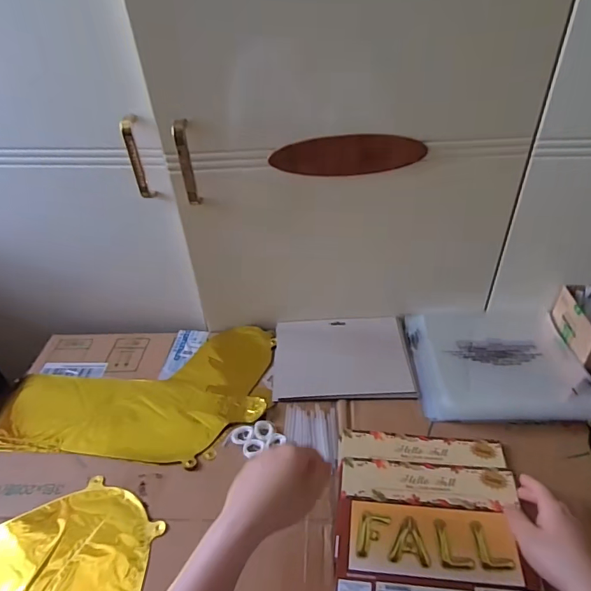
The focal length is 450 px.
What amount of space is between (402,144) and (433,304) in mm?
273

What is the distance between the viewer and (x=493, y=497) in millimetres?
476

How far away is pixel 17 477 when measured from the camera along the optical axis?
1.833ft

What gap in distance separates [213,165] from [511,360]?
502mm

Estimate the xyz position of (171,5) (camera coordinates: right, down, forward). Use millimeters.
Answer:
(-137, -320, 549)

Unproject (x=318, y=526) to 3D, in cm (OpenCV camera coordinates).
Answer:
(2.6, 25.8, 47.1)

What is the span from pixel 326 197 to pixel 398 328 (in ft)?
0.766

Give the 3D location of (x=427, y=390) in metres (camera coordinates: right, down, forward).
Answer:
(0.186, 0.136, 0.612)

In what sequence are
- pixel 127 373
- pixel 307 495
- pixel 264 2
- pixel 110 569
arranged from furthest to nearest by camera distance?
1. pixel 127 373
2. pixel 264 2
3. pixel 110 569
4. pixel 307 495

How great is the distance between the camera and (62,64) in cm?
125.9

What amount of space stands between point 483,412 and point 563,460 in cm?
10.7

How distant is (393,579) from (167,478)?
0.939ft

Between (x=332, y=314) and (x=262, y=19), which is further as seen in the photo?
(x=332, y=314)

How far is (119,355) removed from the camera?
729 millimetres

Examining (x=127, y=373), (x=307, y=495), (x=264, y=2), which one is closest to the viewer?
(x=307, y=495)

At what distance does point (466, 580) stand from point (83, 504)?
432 mm

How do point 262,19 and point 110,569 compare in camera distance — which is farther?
point 262,19

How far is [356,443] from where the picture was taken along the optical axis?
550mm

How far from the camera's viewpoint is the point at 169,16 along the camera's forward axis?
0.551 meters

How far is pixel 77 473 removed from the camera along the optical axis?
544mm

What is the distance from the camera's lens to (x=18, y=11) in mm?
1160

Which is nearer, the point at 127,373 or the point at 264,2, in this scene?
the point at 264,2

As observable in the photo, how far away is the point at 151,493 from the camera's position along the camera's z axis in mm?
521
